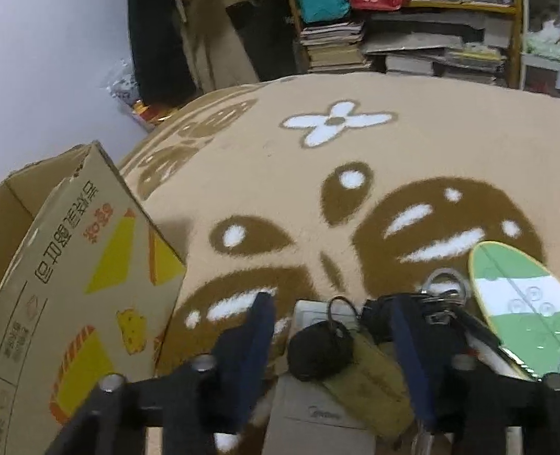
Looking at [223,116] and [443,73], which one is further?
[443,73]

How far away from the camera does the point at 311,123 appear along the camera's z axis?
0.999ft

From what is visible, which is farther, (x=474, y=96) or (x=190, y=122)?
(x=190, y=122)

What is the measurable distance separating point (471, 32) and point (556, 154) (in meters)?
0.824

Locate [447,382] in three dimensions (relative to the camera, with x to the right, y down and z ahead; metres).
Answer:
(0.040, 0.040, 0.066)

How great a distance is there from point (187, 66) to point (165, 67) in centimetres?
7.7

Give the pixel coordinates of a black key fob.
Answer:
(318, 350)

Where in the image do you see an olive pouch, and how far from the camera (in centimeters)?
(376, 386), 11.9 centimeters

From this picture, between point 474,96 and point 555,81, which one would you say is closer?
point 474,96

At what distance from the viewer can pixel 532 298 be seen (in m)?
0.125

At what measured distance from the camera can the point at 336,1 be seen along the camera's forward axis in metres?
0.742

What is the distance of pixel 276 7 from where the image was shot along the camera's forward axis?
0.935m

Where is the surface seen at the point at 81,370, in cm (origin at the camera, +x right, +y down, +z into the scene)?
(-9.7, 6.6, 12.1)

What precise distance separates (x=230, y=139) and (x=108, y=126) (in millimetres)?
947

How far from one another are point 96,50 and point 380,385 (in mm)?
1224

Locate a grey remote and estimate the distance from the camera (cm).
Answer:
(318, 452), 11.6 cm

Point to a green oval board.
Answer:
(549, 332)

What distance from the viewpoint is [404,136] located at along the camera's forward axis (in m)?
0.249

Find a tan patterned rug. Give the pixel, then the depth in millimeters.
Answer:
(438,144), 233 millimeters

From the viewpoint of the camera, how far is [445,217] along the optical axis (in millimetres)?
183

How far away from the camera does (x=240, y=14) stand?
877 mm

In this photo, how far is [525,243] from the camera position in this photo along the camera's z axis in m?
0.152
